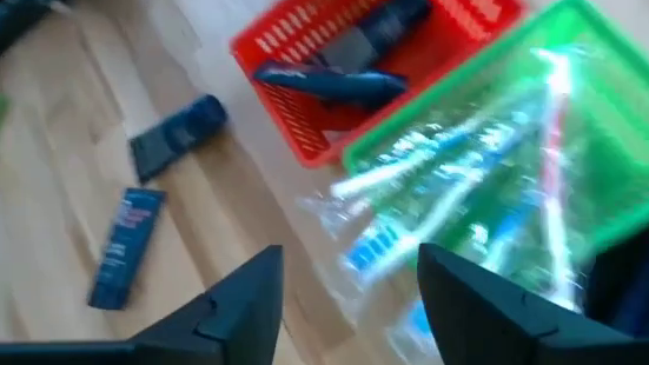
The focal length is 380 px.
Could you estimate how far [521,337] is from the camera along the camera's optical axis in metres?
0.060

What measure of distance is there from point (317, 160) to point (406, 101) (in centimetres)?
6.1

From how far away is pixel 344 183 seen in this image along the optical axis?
20.3 cm

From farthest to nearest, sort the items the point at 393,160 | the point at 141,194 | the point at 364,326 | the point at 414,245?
the point at 141,194, the point at 364,326, the point at 393,160, the point at 414,245

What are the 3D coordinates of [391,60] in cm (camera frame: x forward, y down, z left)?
(27.8, -8.8, -4.8)

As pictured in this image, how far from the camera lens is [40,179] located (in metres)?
0.375

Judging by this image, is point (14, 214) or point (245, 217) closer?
point (245, 217)

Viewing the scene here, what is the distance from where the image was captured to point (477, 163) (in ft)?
0.657

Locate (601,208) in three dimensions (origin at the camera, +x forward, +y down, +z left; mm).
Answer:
(204, 14, -148)

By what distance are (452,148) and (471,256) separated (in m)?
0.057

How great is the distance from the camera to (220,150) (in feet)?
1.038

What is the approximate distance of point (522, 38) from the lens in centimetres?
21.1

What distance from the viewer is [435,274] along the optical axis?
9.3 cm

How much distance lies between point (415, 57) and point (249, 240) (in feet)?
0.598

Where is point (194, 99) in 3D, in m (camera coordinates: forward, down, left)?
(0.334, -0.072, 0.113)

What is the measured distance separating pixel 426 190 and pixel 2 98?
464mm

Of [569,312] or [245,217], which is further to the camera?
[245,217]

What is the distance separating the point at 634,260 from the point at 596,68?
0.356ft

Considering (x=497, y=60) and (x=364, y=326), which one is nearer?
(x=497, y=60)

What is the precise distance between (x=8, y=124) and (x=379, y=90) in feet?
1.325

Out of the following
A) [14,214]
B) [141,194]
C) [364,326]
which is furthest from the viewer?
[14,214]

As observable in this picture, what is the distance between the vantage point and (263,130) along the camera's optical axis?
0.308m

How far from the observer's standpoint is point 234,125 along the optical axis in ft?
1.040
